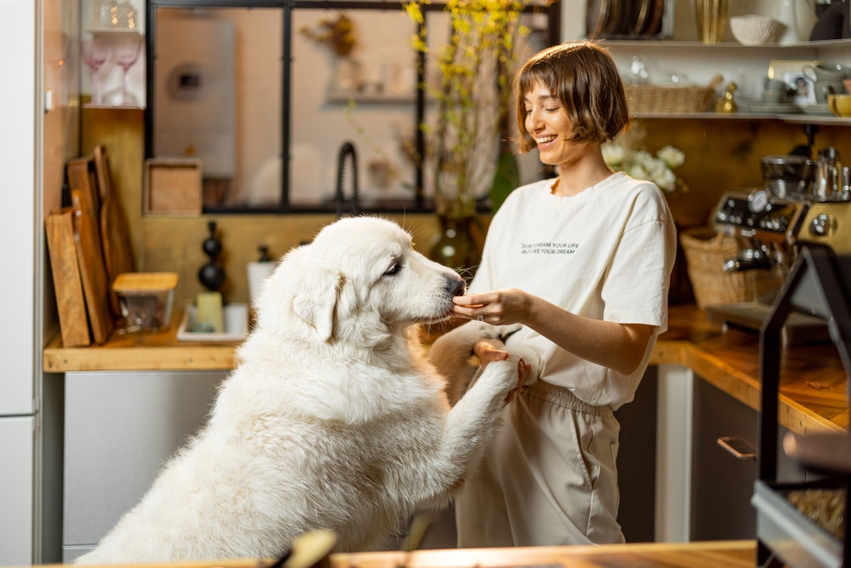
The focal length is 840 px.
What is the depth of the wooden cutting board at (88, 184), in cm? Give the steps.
Edges: (86, 156), (97, 235)
True size ≈ 28.3 cm
Size in the image = √((97 - 86)² + (235 - 156)²) = 80 px
Distance = focal length · true size / size in the image = 840 · 28.3 / 80 = 297.1 cm
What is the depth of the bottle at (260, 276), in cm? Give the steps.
Edges: (264, 244), (251, 307)
True size ≈ 26.1 cm
Size in the image = √((264 - 251)² + (307 - 244)²) = 64 px
Distance = focal length · true size / size in the image = 840 · 26.1 / 64 = 342.6 cm
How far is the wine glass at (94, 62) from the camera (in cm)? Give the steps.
Edges: (94, 35), (94, 105)
True size ≈ 25.8 cm
Size in the image = 105 - 35 = 70 px
Distance = focal length · true size / size in the image = 840 · 25.8 / 70 = 309.6 cm
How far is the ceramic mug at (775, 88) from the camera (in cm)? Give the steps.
Edges: (775, 79), (775, 103)
True size ≈ 9.2 cm
Size in the image = 103 - 79 = 24 px
Distance = focal length · true size / size in the image = 840 · 9.2 / 24 = 322.0 cm
